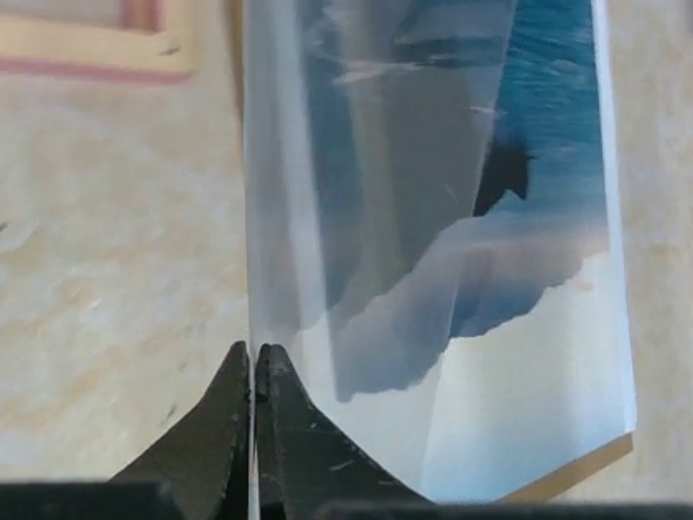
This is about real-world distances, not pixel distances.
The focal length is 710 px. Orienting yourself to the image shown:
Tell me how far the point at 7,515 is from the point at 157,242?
267mm

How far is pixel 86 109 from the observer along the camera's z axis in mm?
271

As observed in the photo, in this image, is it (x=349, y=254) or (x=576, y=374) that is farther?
(x=576, y=374)

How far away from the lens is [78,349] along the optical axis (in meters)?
0.267

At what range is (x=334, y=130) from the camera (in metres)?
0.352

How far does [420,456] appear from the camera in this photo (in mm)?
390

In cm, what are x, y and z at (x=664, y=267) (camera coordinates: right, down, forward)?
(24.2, 0.6, 58.3)

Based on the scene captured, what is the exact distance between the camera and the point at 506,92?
1.462 feet

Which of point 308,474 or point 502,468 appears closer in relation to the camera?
point 308,474

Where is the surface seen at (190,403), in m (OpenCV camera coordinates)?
(-0.068, 0.062, 0.300)

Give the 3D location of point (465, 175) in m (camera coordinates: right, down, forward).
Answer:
(0.066, -0.048, 0.419)

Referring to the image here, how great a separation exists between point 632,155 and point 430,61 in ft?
0.747

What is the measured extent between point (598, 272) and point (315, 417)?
17.69 inches

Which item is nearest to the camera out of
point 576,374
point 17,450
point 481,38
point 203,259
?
point 17,450

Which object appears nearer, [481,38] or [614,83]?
[481,38]

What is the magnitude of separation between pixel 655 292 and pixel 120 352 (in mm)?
438

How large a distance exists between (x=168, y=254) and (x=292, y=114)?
91 mm

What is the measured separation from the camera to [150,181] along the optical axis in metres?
0.289

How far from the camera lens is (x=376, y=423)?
0.367 metres

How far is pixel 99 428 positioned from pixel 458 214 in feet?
0.764

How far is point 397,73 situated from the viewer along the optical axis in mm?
383

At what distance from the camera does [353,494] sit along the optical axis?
7.6cm

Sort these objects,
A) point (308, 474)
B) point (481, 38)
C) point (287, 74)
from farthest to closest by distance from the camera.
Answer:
point (481, 38) → point (287, 74) → point (308, 474)
